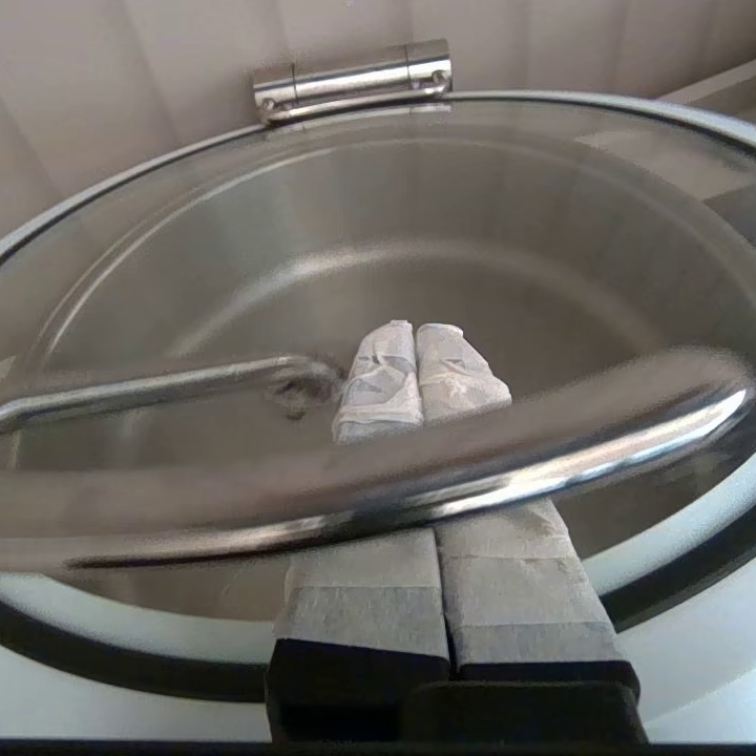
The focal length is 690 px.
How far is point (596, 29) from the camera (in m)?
0.459
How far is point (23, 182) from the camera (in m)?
0.390
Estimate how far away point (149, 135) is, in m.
0.400
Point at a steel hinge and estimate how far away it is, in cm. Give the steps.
Pixel: (395, 75)
Edge pixels: (254, 99), (451, 66)
Apparent size = √((451 − 254)² + (99 − 66)²) = 200 px
Real size ≈ 11.1 cm
Distance = focal length × real size / apparent size = 690 × 11.1 / 200 = 38.3 cm
